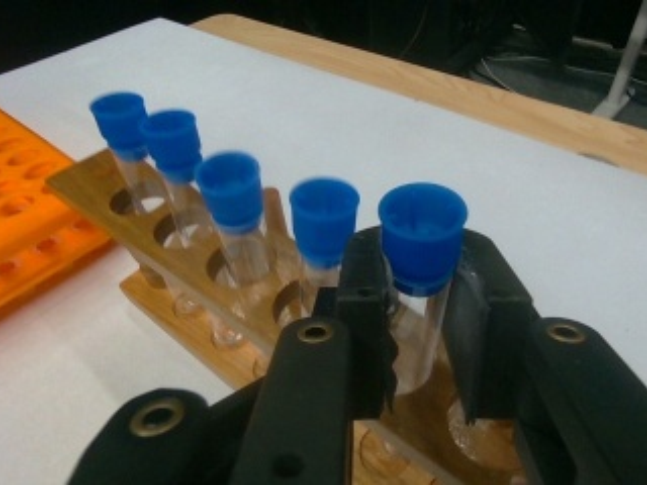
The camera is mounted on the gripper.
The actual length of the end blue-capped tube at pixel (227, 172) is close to 0.022 metres.
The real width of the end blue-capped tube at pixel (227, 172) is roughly 0.014 metres.
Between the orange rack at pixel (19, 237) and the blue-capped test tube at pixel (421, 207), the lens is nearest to the blue-capped test tube.
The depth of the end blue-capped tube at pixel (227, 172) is 0.117 metres.
